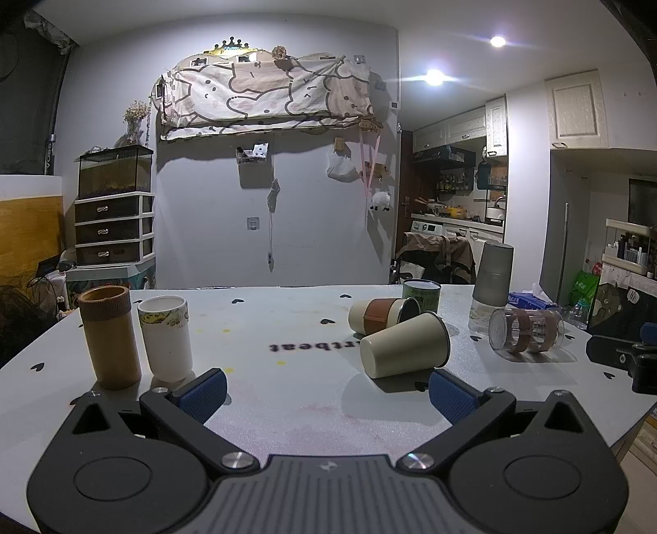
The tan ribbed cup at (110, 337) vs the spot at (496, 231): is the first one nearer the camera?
Yes.
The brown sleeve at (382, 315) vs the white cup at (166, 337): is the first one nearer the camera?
No.
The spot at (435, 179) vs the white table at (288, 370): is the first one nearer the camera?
No.
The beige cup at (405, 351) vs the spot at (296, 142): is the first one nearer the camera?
Yes.
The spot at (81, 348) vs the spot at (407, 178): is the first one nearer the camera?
Yes.
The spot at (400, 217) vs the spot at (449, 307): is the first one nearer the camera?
No.
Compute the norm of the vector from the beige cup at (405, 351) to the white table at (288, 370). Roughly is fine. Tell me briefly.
Close to 156 mm.
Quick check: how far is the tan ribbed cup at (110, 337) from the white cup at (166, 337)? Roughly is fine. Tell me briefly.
75 mm
